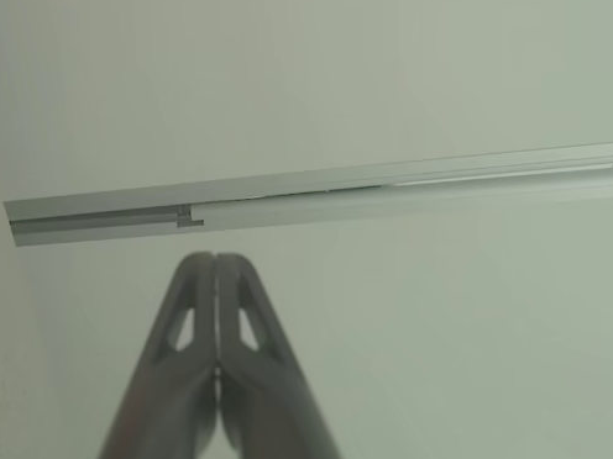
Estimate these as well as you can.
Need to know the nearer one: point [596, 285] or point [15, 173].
Point [15, 173].
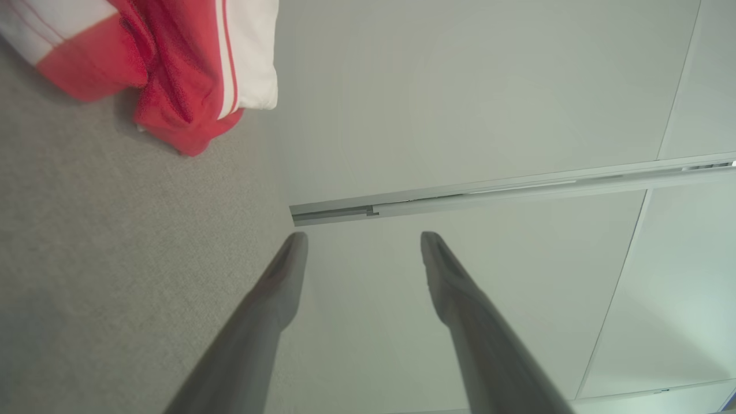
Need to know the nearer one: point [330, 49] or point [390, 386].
Point [330, 49].
